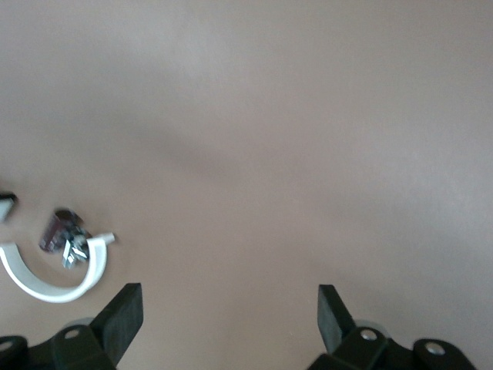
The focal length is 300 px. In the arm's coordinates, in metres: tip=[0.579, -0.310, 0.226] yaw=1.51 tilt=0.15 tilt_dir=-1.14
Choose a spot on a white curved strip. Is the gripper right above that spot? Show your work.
White curved strip: at (51, 294)
Going straight down, the gripper lands at: (265, 207)
Error right in the image: about -0.322 m
Error up in the image: about -0.136 m
Image right, in the arm's axes = (cos(yaw), sin(yaw)) = (cos(1.51), sin(1.51)) = (0.061, 0.998)
Image up, in the arm's axes = (-sin(yaw), cos(yaw)) = (-0.998, 0.061)
Move = error right * image right + error up * image up = -0.322 * (0.061, 0.998) + (-0.136) * (-0.998, 0.061) = (0.116, -0.330) m
Target = tip + move = (0.579, -0.310) + (0.116, -0.330) = (0.695, -0.640) m
Distance to move = sqrt(0.116^2 + (-0.330)^2) = 0.350 m
Lined up (within 0.02 m)? 0.350 >= 0.02, so no
